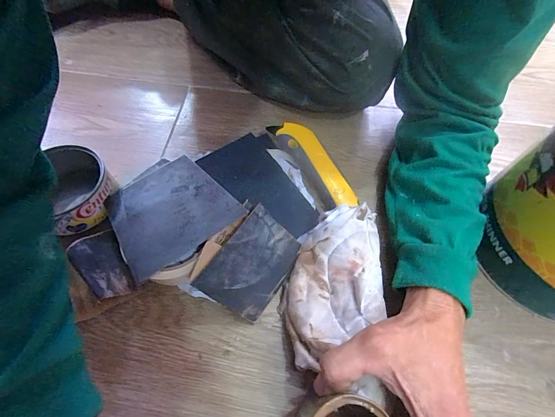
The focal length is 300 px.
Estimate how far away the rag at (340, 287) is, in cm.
27.0
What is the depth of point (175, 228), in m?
0.29
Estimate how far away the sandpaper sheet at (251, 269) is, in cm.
27.3
